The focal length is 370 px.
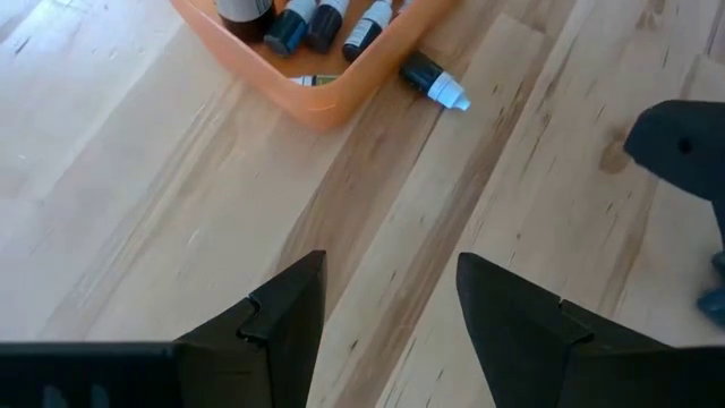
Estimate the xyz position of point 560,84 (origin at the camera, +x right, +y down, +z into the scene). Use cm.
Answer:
(13.1, -8.3, 24.4)

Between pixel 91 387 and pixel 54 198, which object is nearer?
pixel 91 387

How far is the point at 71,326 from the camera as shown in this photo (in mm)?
197

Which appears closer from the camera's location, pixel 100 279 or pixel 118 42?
pixel 100 279

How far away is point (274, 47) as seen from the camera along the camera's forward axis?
0.745ft

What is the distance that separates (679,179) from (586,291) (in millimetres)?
88

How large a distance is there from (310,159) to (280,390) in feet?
0.57

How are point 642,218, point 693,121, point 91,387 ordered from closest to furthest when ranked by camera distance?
1. point 91,387
2. point 693,121
3. point 642,218

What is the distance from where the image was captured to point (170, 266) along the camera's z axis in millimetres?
207

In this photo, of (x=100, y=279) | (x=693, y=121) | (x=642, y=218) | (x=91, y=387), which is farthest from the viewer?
(x=642, y=218)

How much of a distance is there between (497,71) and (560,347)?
22.3 cm

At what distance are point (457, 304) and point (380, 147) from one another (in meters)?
0.10

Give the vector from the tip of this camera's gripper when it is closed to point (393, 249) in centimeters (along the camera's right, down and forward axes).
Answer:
(0.6, 0.6, 10.5)

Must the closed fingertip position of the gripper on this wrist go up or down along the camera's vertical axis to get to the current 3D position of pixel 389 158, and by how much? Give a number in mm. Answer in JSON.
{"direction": "up", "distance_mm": 50}

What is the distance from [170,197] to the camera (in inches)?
8.49

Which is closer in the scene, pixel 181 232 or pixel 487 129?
pixel 181 232

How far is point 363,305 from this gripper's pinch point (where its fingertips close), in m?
0.10

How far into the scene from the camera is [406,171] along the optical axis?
226 millimetres

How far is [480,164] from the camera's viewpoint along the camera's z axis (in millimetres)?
229

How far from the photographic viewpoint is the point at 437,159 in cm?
22.8

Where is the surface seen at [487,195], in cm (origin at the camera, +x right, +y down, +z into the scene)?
(7.5, -0.7, 22.4)

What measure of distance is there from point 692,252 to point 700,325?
4.3 centimetres

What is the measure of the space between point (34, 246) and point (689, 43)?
441 millimetres

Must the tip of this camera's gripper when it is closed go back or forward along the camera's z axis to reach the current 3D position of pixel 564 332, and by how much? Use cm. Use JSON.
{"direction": "back", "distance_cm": 4.7}

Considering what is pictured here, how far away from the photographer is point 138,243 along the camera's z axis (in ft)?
0.69

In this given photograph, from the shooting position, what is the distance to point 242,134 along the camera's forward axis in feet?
0.74

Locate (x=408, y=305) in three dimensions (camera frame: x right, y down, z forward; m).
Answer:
(0.024, 0.055, 0.207)
